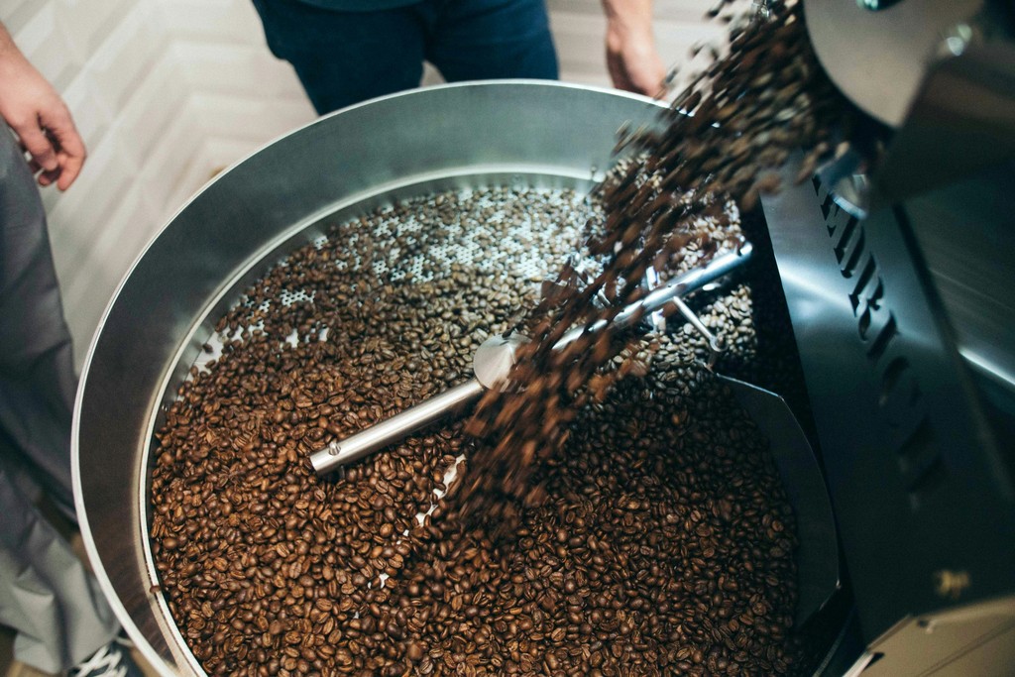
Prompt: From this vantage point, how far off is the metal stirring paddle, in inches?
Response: 26.7 in or so.

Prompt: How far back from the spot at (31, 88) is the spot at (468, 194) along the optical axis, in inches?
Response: Close to 6.5 in.

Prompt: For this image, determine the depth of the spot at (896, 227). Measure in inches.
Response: Around 18.4 in.

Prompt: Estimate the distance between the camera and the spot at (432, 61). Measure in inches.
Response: I'd estimate 36.9 in.

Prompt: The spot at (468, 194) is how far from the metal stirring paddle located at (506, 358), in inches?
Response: It comes to 10.2 in.

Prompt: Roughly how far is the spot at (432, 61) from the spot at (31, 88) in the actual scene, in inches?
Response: approx 16.1 in

